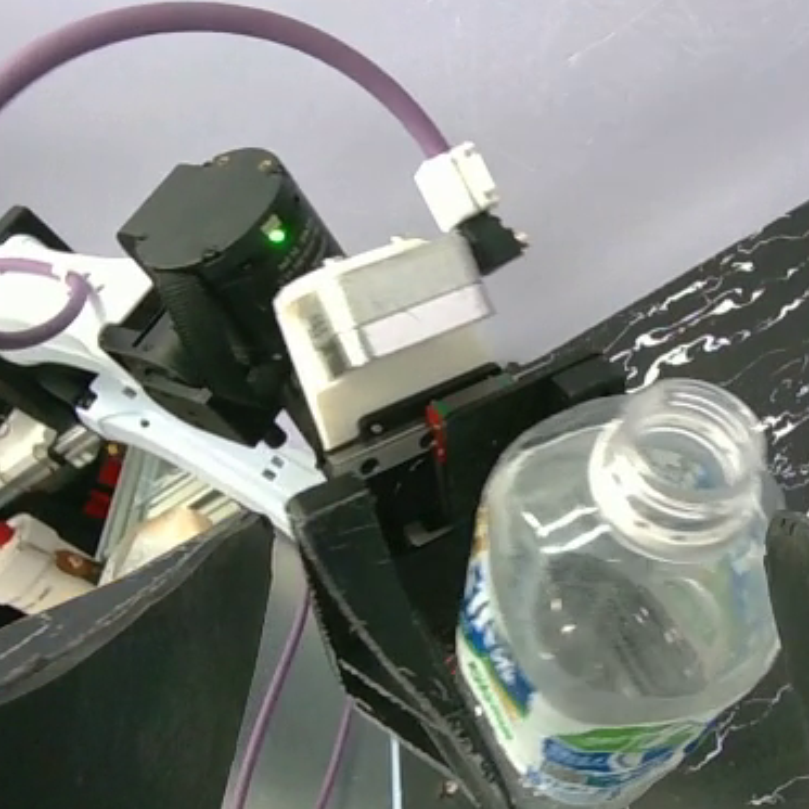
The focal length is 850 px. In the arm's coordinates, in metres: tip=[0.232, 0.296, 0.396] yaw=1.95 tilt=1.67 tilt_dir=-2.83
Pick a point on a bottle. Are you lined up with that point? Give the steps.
Bottle: at (619, 625)
Going straight down, the gripper lands at: (572, 587)
Gap right in the image ≈ 0.004 m
Gap up in the image ≈ -0.005 m
Image right, in the arm's axes = (cos(yaw), sin(yaw)) = (cos(1.95), sin(1.95)) = (-0.370, 0.929)
Image up, in the arm's axes = (-sin(yaw), cos(yaw)) = (-0.929, -0.370)
Move = gap right * image right + gap up * image up = 0.004 * (-0.370, 0.929) + (-0.005) * (-0.929, -0.370) = (0.003, 0.006) m
New position = tip + move = (0.232, 0.296) + (0.003, 0.006) = (0.235, 0.302) m
Length of the move = sqrt(0.003^2 + 0.006^2) = 0.007 m
Lined up (within 0.02 m)? 0.007 < 0.02, so yes
